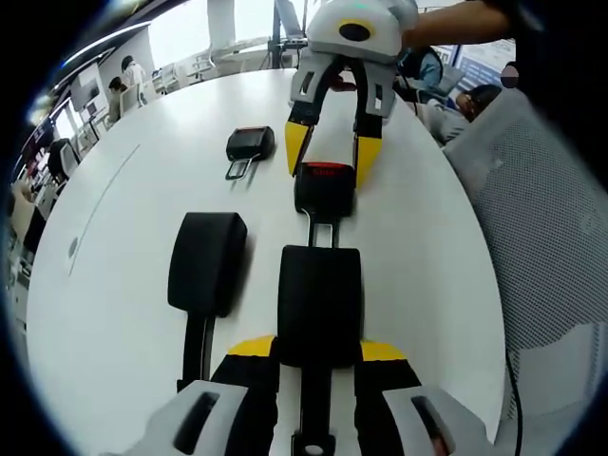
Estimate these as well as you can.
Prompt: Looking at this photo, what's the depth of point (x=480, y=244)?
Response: It's roughly 168 mm from the lens.

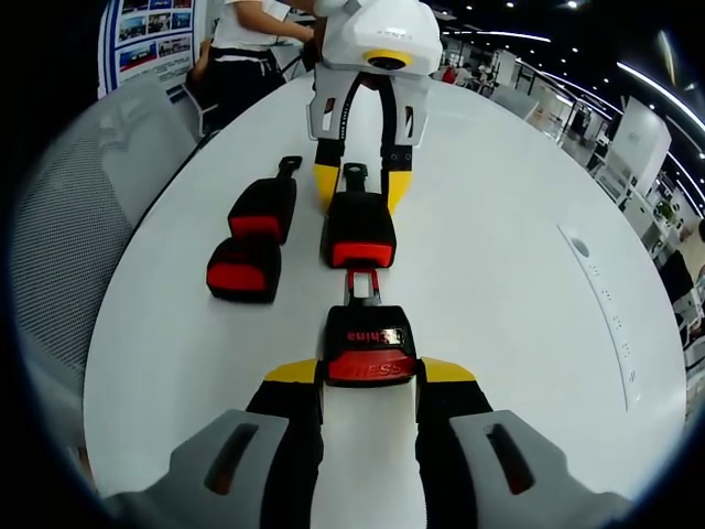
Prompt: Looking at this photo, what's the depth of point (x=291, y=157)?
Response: It's roughly 279 mm from the lens.

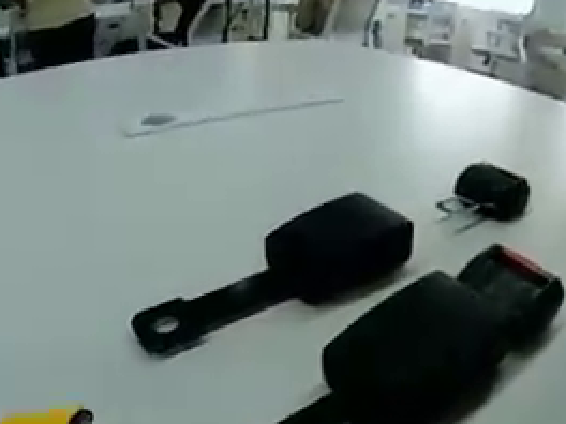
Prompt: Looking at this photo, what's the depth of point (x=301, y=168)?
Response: It's roughly 383 mm from the lens.

